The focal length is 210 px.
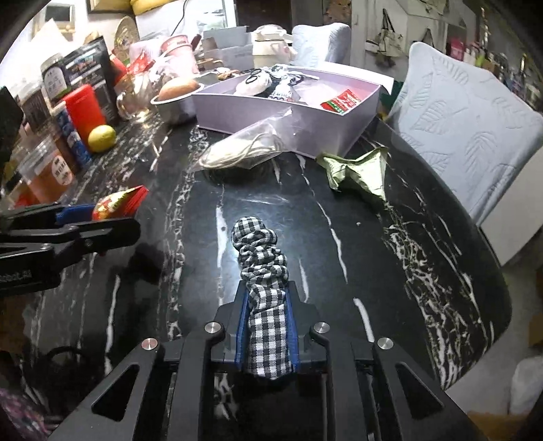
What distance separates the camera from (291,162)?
0.214 meters

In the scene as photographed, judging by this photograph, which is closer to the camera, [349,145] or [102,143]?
[349,145]

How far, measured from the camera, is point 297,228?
15.9 cm

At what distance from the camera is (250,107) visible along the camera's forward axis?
214 millimetres

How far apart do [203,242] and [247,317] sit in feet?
0.274

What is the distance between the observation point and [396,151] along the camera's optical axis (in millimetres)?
231

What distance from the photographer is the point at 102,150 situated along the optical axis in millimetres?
290

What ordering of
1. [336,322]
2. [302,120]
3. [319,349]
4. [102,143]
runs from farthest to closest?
[102,143] → [302,120] → [336,322] → [319,349]

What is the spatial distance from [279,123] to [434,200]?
0.585 ft

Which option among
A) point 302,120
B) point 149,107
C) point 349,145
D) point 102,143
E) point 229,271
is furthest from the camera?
point 149,107

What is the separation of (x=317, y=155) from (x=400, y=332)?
0.179m

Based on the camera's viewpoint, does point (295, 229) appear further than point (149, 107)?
No

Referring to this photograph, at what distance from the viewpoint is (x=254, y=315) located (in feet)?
0.305

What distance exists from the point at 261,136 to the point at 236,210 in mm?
69

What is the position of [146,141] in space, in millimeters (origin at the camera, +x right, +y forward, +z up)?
(-207, 289, 134)

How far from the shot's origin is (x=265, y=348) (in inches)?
3.33

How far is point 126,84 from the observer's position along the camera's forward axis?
0.323 metres

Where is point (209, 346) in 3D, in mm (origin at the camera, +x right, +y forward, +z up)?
(-23, 65, -46)

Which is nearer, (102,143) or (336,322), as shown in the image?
(336,322)

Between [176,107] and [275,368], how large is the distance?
0.355m

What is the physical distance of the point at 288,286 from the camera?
10.8cm

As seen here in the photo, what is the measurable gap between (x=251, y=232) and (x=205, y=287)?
52mm

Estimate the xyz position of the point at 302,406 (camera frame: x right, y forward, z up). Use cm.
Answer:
(1.8, 8.2, -10.2)
